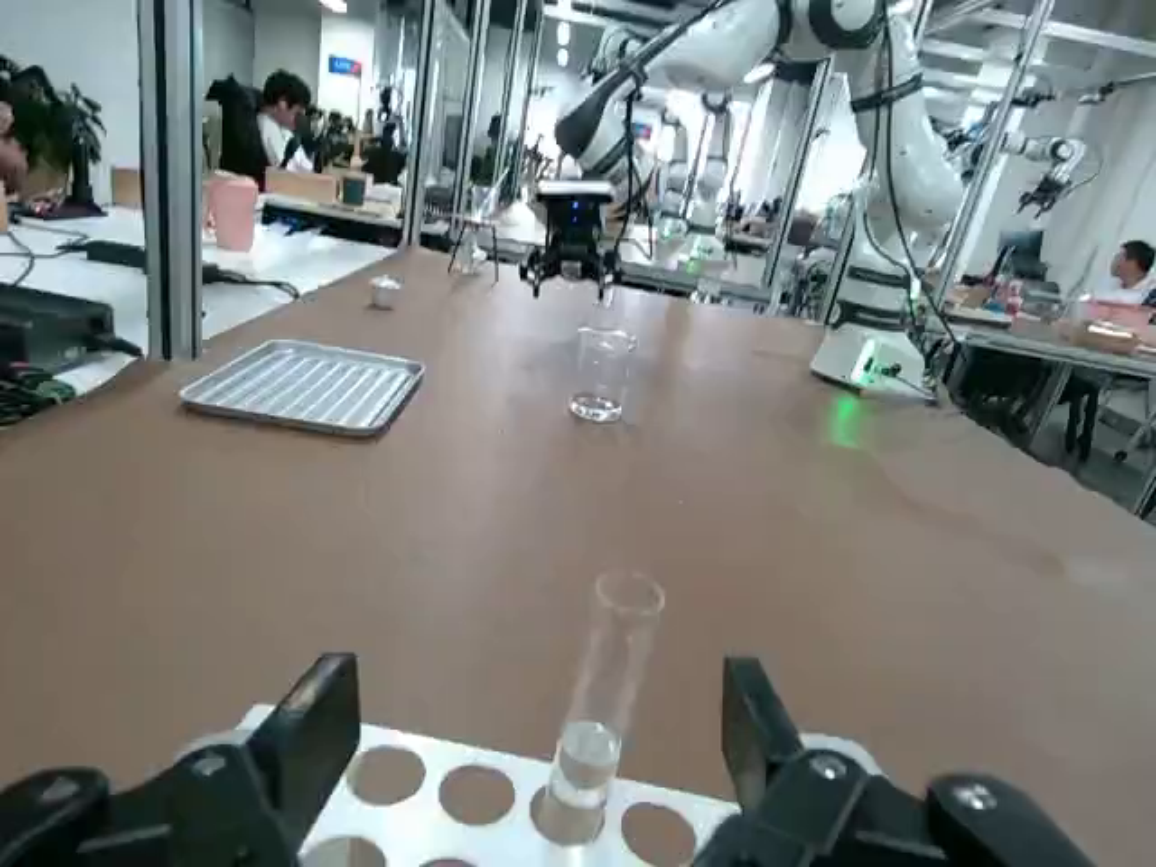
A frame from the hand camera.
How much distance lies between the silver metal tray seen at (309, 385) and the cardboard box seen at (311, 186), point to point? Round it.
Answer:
84 inches
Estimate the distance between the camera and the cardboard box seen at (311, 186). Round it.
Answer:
102 inches
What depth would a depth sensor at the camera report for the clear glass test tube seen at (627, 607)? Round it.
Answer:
7 inches
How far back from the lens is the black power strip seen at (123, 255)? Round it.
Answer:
47 inches
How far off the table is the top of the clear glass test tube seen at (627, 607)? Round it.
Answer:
7 inches
